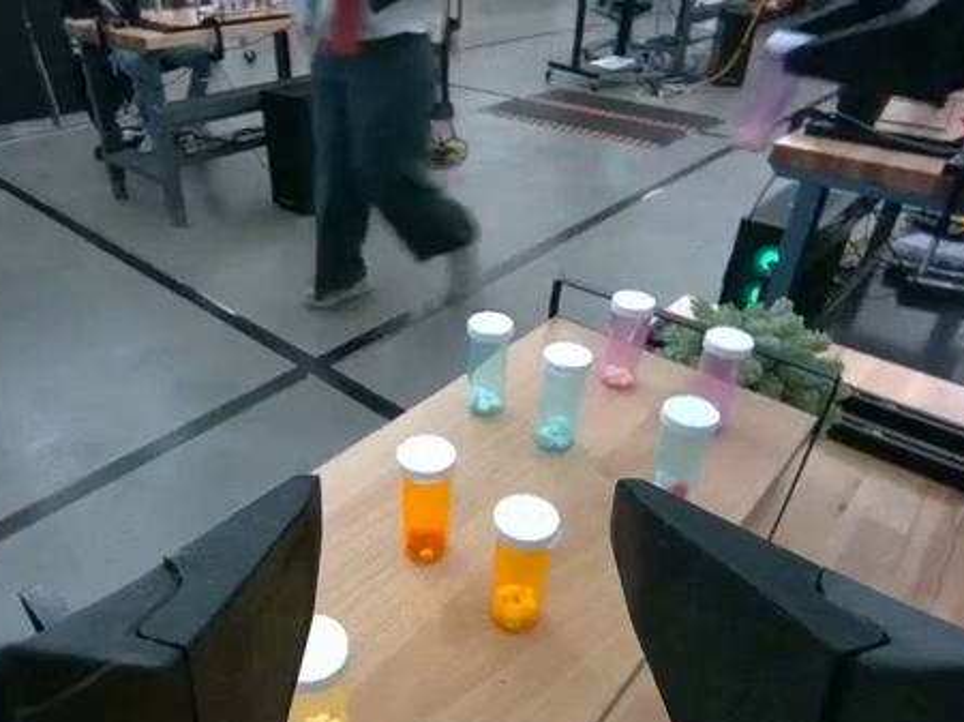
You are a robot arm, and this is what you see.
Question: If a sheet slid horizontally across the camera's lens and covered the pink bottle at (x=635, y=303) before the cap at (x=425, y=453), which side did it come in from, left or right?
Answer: right

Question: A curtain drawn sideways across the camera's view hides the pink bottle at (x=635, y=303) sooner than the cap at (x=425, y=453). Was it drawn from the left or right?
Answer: right

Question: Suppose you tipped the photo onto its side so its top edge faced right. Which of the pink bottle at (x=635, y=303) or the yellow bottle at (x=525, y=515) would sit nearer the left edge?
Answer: the yellow bottle

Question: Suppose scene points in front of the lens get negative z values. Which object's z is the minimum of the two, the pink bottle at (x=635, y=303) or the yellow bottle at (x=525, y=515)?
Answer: the pink bottle

